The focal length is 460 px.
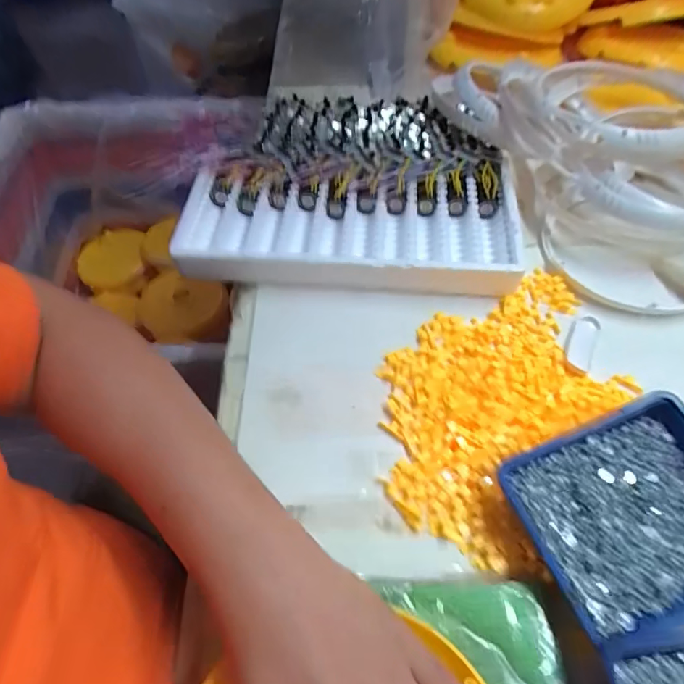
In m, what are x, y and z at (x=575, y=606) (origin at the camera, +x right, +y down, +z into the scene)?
(0.141, 0.160, 0.278)

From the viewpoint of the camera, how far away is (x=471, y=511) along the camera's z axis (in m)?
0.336

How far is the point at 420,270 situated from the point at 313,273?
0.105 meters

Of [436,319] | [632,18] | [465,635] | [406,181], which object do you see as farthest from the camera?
[632,18]

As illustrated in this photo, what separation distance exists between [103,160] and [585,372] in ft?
3.414

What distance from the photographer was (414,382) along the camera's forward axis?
40.0 centimetres

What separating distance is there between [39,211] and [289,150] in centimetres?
72.8

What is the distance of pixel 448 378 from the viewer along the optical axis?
15.85 inches

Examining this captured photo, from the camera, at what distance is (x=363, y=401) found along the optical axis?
1.313 feet

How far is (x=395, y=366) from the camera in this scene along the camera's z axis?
412mm

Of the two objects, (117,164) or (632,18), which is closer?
(632,18)

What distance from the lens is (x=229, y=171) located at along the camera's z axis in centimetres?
52.9

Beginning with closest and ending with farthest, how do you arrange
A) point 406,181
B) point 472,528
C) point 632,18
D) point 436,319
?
point 472,528 → point 436,319 → point 406,181 → point 632,18

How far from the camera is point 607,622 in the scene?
10.68 inches

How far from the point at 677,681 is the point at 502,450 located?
0.512 ft

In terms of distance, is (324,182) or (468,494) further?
(324,182)

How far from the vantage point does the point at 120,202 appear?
3.532 ft

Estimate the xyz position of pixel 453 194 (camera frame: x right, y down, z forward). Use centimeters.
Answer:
(12.1, -16.0, 49.7)

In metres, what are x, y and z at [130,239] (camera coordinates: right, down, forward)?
(-0.535, -0.259, 1.158)

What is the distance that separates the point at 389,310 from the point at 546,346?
149mm

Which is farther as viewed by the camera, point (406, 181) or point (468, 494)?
point (406, 181)

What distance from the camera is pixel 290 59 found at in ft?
2.445

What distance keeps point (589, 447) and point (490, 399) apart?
3.14 inches
